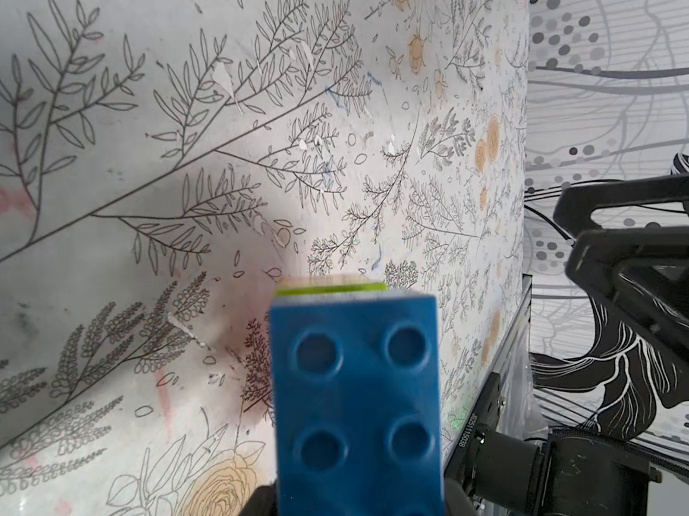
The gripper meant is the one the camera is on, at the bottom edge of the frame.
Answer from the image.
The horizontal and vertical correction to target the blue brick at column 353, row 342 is 0.0 centimetres to the right and 4.3 centimetres up.
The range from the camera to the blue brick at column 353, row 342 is 7.5 centimetres.
